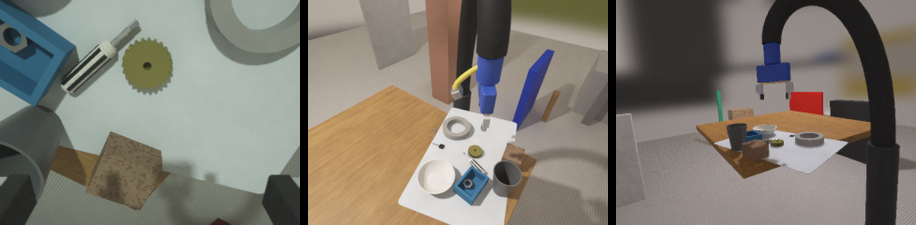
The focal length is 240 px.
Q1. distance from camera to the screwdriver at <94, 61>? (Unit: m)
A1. 0.236 meters

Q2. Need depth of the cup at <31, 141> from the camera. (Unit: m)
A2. 0.212 meters

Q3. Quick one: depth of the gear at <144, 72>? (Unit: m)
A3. 0.244 meters

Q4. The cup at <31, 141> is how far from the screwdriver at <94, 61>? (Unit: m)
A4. 0.094 meters

